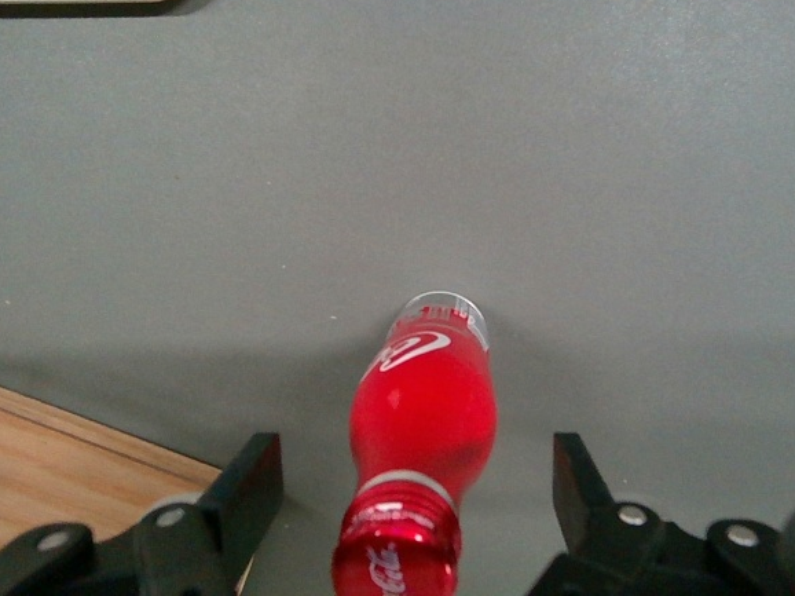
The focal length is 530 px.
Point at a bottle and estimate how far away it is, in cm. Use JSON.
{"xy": [424, 406], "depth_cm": 17.0}
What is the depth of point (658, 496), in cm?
31.1
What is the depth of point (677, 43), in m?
0.272
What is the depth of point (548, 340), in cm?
29.8
